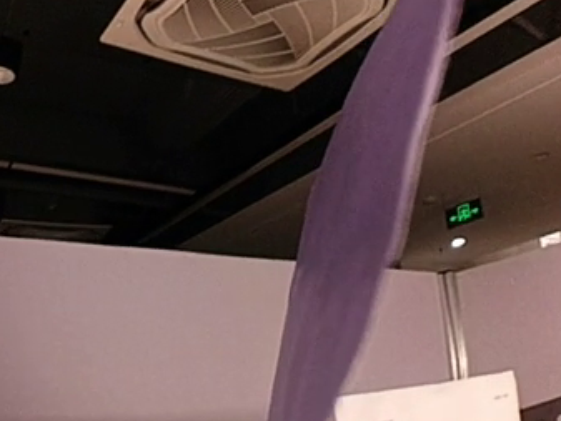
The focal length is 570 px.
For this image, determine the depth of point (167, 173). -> Maybe 3.74 m.
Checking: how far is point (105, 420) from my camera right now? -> It's about 0.66 m away.
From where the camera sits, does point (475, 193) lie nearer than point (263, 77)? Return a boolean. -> false
